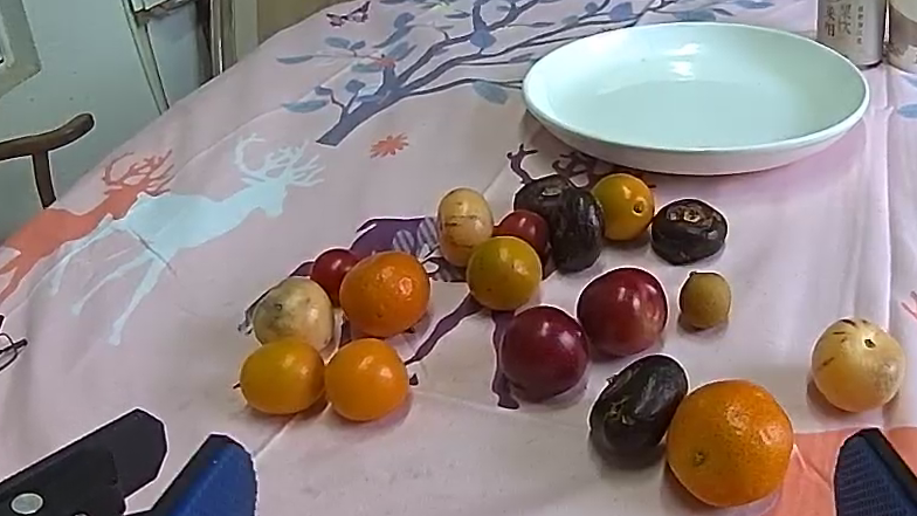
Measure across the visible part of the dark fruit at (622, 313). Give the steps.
Real size ≈ 4.0 cm
Edges: (587, 334), (663, 290)
Apparent size = √((663 − 587)² + (334 − 290)²) = 88 px
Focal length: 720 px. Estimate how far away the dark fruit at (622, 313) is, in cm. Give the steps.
Distance = focal length × real size ÷ apparent size = 720 × 4.0 ÷ 88 = 32.7 cm
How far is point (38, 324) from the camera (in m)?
0.37
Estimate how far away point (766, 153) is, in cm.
42.0
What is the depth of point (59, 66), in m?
1.23
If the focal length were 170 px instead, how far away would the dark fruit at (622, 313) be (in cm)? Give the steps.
Distance = focal length × real size ÷ apparent size = 170 × 4.0 ÷ 88 = 7.7 cm
